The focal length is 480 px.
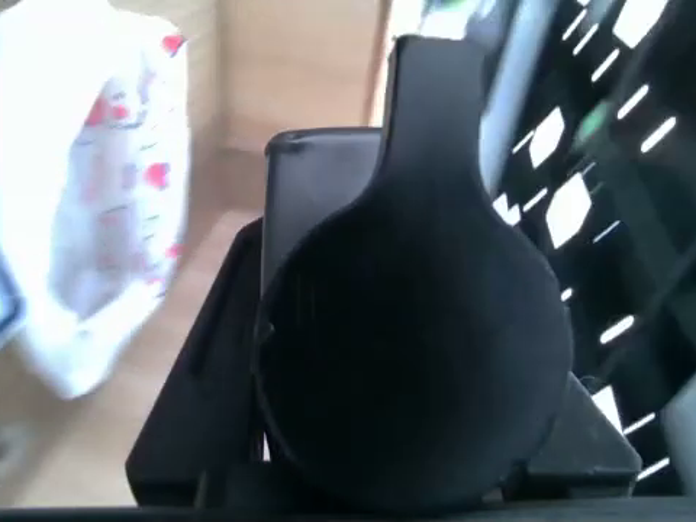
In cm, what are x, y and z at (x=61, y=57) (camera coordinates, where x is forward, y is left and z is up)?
(32.9, 21.1, 15.0)

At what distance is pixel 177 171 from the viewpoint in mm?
487

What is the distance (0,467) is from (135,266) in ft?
0.819

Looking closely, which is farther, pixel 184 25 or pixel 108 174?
pixel 184 25

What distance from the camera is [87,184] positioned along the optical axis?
1.609 ft

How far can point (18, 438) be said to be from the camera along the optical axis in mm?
481

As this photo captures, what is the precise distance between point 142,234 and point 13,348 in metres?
0.169

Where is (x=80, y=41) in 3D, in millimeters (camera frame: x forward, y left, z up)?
(331, 197, 163)

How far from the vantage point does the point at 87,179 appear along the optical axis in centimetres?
48.9

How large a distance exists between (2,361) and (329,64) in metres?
0.601

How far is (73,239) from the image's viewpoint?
48.3cm

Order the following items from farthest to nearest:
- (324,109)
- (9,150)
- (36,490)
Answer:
(324,109), (36,490), (9,150)

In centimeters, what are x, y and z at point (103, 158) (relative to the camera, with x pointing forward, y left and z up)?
(49.2, 26.5, 11.1)

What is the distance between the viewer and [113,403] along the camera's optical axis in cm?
56.4

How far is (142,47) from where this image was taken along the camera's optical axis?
42.6cm

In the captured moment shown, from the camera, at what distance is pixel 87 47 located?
1.091 feet

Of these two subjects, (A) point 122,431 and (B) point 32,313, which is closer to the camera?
(B) point 32,313

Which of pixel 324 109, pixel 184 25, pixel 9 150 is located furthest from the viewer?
pixel 324 109

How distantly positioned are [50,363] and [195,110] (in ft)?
1.472

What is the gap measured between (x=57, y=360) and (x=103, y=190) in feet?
0.624

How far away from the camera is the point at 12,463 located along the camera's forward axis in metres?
0.478

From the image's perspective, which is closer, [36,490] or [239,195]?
[36,490]

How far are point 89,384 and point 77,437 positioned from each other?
12.3cm
